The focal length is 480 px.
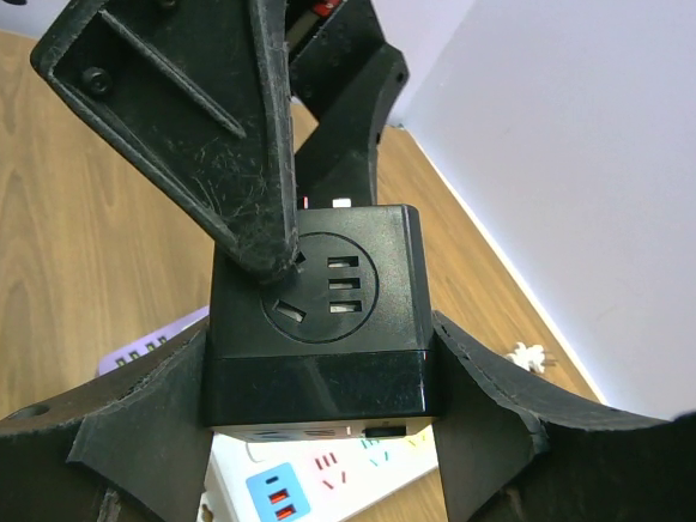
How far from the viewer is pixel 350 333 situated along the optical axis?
0.390 ft

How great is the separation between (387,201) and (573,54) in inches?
12.66

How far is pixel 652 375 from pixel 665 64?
14.32 inches

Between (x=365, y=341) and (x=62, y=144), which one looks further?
(x=62, y=144)

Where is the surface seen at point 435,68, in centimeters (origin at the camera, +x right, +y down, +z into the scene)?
(15.7, -34.6, 85.3)

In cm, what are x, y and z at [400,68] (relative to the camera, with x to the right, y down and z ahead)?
(2.5, -9.0, 22.2)

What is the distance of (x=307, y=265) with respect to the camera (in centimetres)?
12.5

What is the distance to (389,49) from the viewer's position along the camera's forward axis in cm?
21.8

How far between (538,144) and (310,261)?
64.7cm

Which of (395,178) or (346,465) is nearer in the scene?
(346,465)

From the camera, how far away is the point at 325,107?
21.8 centimetres

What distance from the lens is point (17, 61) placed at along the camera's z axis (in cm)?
49.2

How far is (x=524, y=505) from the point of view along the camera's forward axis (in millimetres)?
67

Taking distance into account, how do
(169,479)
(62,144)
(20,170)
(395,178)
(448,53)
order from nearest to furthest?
(169,479), (20,170), (62,144), (395,178), (448,53)

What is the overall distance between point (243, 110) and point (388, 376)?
0.07 metres

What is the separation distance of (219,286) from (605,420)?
0.09 metres

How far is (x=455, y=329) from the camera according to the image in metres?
0.12

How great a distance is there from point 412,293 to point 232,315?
4.6cm

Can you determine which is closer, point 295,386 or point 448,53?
point 295,386

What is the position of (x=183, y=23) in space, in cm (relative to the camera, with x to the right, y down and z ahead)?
(-4.4, -6.3, 12.5)

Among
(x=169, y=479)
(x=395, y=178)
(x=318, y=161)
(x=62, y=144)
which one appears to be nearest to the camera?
(x=169, y=479)

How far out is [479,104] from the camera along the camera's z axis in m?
0.77

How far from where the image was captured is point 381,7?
737mm
